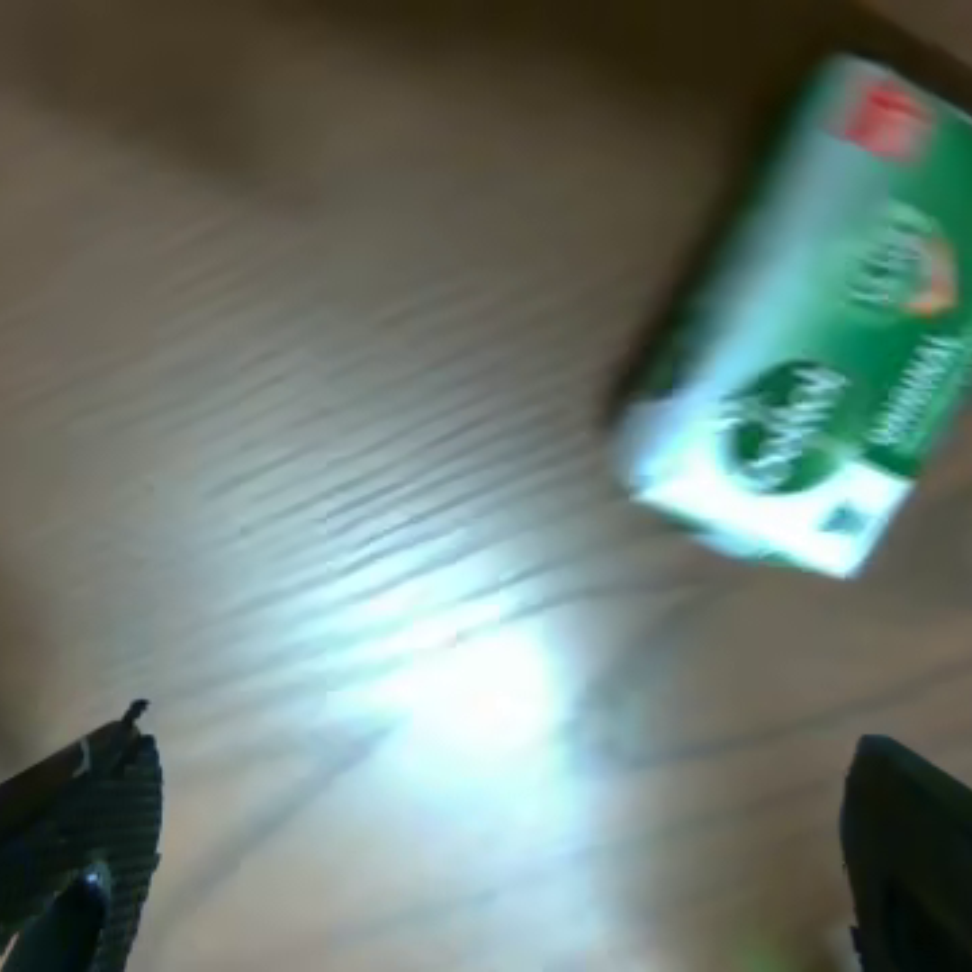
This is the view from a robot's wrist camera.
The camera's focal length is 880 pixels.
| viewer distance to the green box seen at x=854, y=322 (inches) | 6.4 |
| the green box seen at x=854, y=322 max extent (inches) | 3.5 |
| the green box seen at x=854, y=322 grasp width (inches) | 2.4 |
